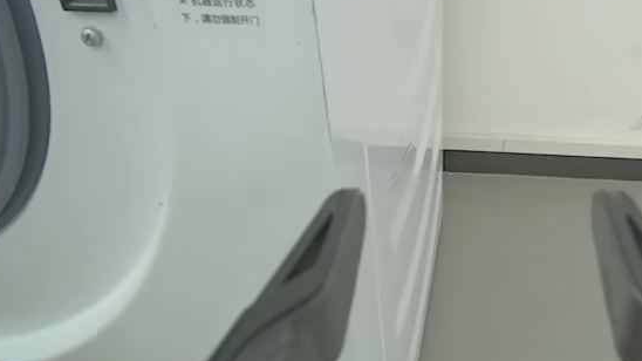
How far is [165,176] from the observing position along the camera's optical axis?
0.292 metres

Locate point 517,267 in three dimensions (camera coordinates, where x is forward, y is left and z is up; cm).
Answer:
(75.5, -26.3, -12.0)

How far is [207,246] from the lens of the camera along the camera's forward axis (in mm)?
309

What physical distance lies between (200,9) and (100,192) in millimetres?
141

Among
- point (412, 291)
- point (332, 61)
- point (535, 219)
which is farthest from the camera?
point (535, 219)

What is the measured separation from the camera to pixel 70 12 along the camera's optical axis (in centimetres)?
27.4

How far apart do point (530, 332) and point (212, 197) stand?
51.1cm

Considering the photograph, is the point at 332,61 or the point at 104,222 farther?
the point at 104,222

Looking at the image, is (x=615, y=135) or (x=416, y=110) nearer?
(x=416, y=110)

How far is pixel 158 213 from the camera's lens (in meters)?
0.308

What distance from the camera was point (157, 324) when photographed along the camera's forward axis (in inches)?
13.97

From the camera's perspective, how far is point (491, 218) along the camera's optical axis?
2.776ft

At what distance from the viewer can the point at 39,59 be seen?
0.297 meters

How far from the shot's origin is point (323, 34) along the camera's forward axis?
0.760ft

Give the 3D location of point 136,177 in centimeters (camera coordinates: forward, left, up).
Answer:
(31.9, 8.9, 0.2)

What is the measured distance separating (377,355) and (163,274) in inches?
5.87

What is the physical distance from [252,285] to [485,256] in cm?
53.7

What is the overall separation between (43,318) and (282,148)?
9.28 inches

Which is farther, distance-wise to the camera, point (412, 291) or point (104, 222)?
point (412, 291)

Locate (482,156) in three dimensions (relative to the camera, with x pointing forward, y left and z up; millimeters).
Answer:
(927, -261, 41)

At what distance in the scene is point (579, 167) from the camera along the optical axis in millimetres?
881

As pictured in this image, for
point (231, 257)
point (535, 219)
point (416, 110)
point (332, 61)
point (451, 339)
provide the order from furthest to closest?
point (535, 219) > point (451, 339) > point (416, 110) > point (231, 257) > point (332, 61)

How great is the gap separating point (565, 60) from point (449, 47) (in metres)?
0.175
